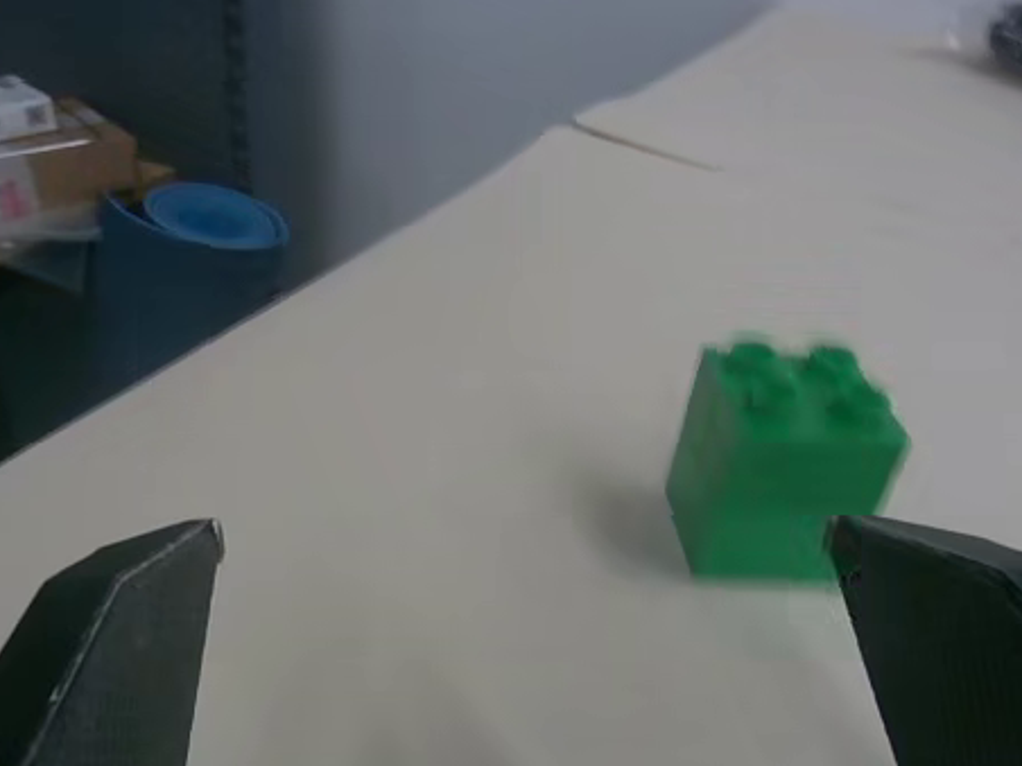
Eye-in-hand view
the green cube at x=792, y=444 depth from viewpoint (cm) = 16
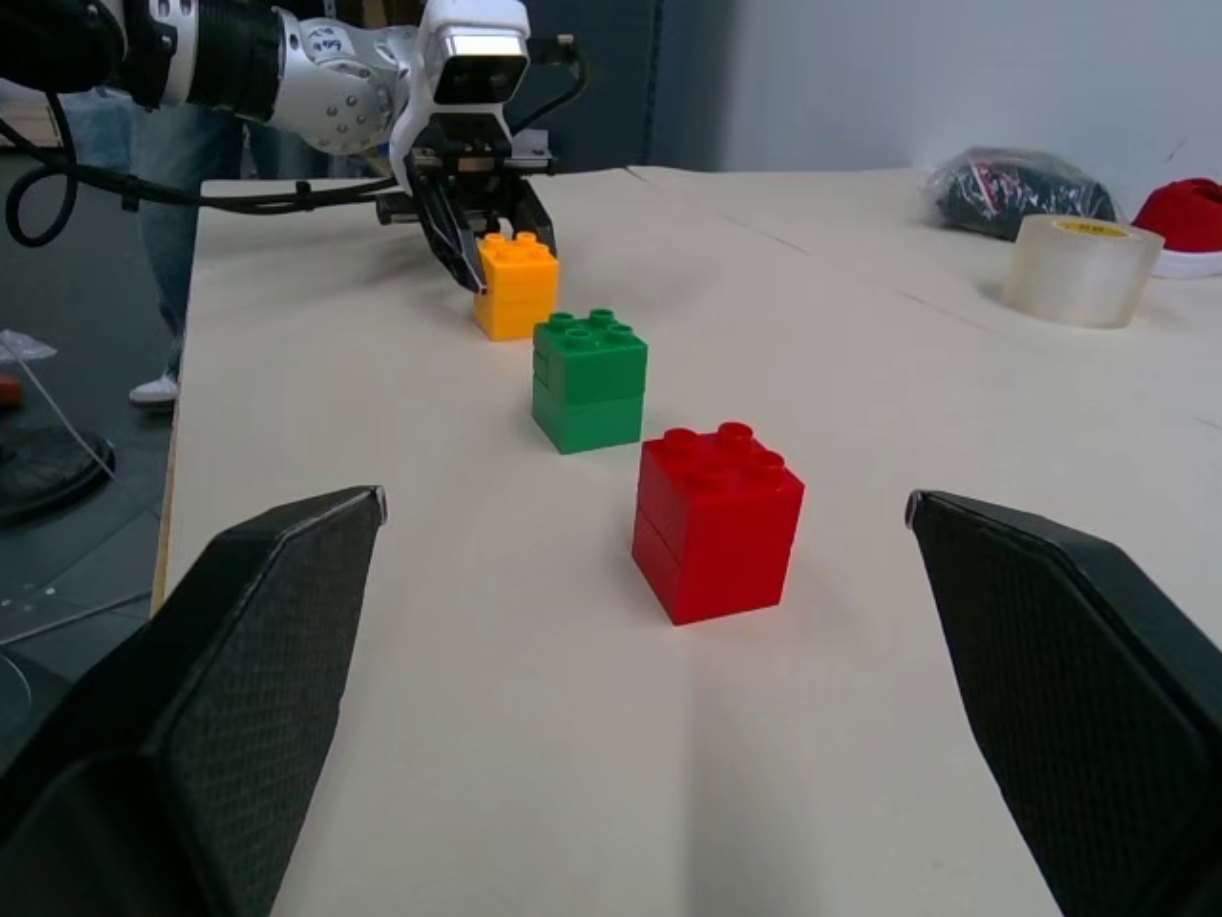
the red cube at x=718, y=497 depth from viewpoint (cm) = 18
